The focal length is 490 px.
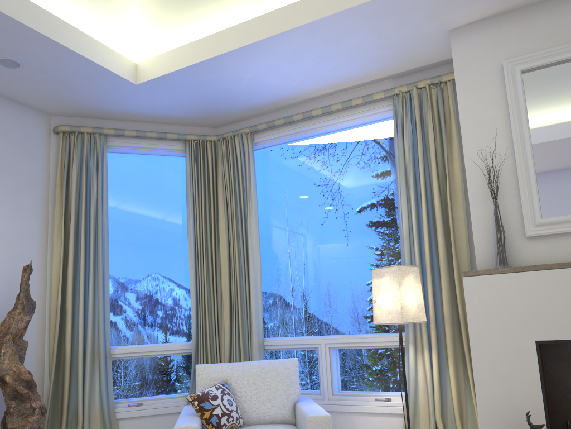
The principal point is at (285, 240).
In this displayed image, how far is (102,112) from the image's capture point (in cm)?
359

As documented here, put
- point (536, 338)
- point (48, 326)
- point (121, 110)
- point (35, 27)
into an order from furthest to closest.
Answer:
point (121, 110)
point (48, 326)
point (35, 27)
point (536, 338)

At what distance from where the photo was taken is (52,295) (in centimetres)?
336

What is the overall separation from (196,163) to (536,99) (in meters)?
2.37

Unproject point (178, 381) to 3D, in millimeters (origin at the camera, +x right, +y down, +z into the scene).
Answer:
(-773, 1017, 3576)

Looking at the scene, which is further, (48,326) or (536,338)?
(48,326)

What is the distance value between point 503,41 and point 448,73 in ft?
1.51

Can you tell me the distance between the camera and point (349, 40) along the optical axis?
2.84 meters

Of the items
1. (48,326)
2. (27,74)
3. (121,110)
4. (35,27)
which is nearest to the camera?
(35,27)

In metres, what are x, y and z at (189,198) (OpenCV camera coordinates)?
(-0.73, -0.33, 3.78)

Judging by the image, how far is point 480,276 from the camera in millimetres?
2460

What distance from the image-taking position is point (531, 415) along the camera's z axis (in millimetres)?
2136

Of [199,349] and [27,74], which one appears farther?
[199,349]

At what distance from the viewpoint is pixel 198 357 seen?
3.58 meters

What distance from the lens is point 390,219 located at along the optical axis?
3.30 metres

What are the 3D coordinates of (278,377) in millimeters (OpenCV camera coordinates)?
(-42, 818, 2957)

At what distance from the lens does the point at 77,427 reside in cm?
320

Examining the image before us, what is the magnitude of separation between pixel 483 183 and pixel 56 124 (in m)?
2.94

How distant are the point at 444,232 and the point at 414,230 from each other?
177mm

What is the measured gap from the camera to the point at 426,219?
3006 millimetres

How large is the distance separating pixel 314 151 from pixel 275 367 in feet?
5.18

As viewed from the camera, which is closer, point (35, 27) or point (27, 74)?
point (35, 27)

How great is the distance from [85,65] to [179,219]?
51.4 inches
